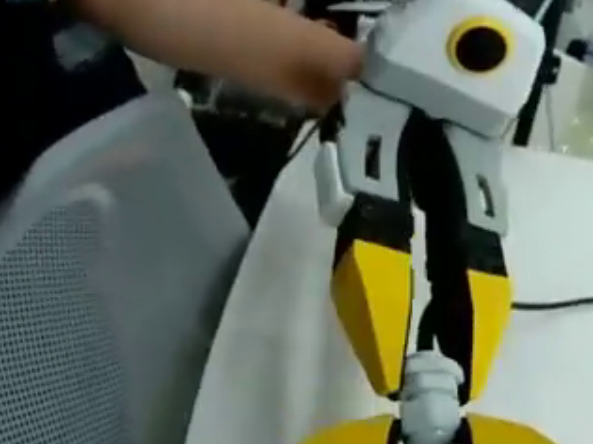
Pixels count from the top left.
how far away is the point at <247, 264> from the camera in this shot
Report lengths in cm.
=> about 35.5 cm
the point at <272, 232> vs the point at <400, 234>, which is further away
=> the point at <272, 232>
Of the point at <366, 347> and the point at <394, 110>, which is a longer way from the camera?
=> the point at <394, 110>
